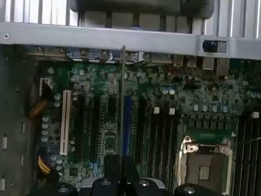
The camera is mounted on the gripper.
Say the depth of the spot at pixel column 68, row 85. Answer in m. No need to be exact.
0.35 m or so.
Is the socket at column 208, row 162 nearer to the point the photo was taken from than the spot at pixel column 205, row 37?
no
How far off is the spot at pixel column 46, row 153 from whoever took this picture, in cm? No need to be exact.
I'd say 35 cm.
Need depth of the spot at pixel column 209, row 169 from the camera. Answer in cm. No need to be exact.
Depth: 39 cm.
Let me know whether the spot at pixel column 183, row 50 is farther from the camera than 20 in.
no
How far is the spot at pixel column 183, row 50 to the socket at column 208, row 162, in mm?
I'd say 224 mm.
